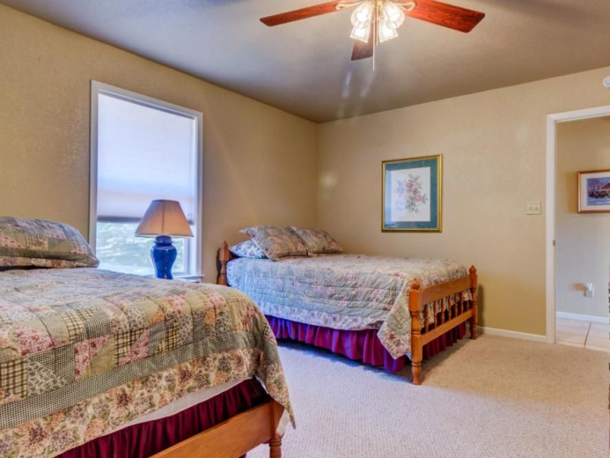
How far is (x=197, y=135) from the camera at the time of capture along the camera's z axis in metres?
3.45

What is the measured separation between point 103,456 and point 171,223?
1.89m

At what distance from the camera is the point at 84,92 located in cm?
273

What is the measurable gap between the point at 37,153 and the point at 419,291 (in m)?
2.60

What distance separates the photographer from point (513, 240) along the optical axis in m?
3.45

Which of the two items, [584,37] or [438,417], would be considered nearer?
[438,417]

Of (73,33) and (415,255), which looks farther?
(415,255)

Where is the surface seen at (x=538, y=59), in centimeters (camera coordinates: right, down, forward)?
(179, -130, 288)

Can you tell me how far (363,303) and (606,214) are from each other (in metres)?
3.28

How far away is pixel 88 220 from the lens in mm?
2729

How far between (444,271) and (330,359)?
110cm

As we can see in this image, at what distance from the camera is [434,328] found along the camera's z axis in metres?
2.76

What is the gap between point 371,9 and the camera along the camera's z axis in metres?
1.93

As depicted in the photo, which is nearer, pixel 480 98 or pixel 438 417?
pixel 438 417

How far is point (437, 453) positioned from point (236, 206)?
277 cm

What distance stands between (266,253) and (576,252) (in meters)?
3.54

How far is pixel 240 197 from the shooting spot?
12.7 feet

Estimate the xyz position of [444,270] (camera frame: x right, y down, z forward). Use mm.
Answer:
(1096, 326, 2960)

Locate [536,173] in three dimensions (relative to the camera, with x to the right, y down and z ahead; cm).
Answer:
(206, -49, 333)

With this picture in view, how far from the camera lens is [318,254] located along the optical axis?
3.85 metres

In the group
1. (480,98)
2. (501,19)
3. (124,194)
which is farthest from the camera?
(480,98)

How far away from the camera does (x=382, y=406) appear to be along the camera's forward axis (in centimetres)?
211

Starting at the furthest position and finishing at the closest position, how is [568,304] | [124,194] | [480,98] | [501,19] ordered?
[568,304]
[480,98]
[124,194]
[501,19]
